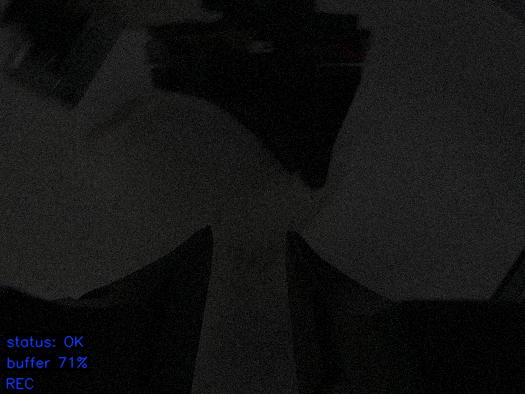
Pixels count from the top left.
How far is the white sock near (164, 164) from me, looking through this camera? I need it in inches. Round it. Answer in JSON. {"result_in": 9}
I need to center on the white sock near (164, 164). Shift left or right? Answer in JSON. {"result": "left"}
